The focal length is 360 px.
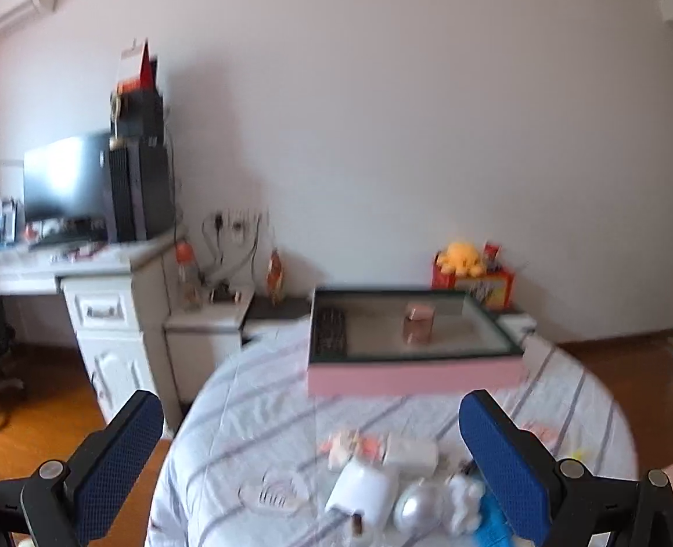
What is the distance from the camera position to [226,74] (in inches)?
51.42

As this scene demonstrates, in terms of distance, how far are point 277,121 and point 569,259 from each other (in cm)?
163.4

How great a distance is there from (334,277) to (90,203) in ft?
3.766

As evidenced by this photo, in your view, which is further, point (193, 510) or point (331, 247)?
point (331, 247)

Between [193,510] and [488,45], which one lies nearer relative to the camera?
[193,510]

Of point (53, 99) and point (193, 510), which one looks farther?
point (53, 99)

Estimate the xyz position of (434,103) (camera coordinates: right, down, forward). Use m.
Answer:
(0.440, -0.747, 1.407)

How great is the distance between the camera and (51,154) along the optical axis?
117.4 centimetres

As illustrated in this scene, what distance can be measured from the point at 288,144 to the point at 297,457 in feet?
4.345

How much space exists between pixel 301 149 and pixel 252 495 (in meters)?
1.364

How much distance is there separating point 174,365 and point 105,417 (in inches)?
15.22

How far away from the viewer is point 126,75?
3.418ft

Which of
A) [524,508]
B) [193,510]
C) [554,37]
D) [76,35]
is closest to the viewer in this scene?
[524,508]

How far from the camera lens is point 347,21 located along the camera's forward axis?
1278 mm

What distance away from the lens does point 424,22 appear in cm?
129.3

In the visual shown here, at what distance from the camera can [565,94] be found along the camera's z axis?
4.620 feet

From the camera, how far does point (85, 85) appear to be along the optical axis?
123.6cm

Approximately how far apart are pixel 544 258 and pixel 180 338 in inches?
68.80

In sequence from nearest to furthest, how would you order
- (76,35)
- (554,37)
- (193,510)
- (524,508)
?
(524,508) < (193,510) < (76,35) < (554,37)

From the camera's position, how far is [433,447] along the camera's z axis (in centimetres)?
31.1

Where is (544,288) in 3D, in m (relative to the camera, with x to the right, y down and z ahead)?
(1.123, 0.067, 1.696)

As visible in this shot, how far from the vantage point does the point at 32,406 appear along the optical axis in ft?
3.856

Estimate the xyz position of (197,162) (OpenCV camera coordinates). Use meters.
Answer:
(-0.586, -0.484, 1.403)
